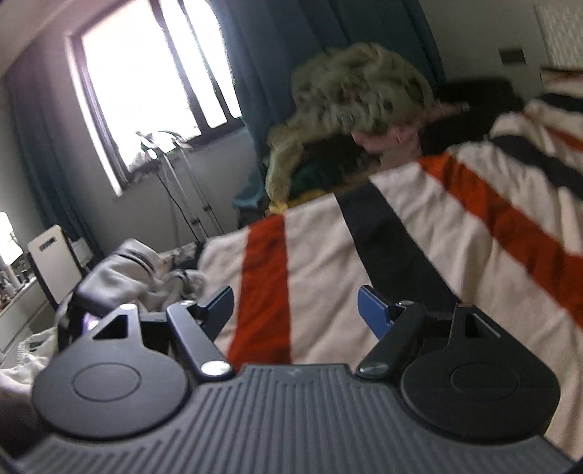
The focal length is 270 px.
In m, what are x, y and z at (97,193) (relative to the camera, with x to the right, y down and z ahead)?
(-1.437, -0.235, 1.555)

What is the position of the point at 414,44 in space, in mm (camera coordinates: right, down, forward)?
(802, -1240, 1412)

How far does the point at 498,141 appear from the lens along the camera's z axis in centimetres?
48.3

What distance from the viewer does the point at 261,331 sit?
33.2cm

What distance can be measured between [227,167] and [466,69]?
168.2 centimetres

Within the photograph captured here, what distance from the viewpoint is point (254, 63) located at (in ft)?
4.423

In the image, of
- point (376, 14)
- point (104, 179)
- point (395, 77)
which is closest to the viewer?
point (395, 77)

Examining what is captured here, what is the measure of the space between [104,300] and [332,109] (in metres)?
1.243

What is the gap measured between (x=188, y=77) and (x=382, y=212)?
167.4cm

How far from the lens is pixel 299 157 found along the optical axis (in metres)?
1.221

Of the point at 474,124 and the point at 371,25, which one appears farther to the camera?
the point at 371,25

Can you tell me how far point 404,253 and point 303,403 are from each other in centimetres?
36.0

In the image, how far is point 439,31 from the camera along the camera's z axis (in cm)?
128.1

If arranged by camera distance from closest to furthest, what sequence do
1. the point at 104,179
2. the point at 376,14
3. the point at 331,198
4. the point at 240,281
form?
the point at 240,281, the point at 331,198, the point at 376,14, the point at 104,179

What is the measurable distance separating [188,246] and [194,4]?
1.757 metres

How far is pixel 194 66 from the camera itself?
58.85 inches

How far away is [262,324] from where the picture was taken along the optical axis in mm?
343

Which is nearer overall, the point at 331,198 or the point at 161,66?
the point at 331,198

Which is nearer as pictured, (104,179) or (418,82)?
(418,82)

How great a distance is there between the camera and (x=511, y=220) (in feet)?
1.038

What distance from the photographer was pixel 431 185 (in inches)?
18.69

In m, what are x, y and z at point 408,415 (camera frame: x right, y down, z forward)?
(0.022, 0.038, 0.041)

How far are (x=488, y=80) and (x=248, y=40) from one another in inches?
55.20
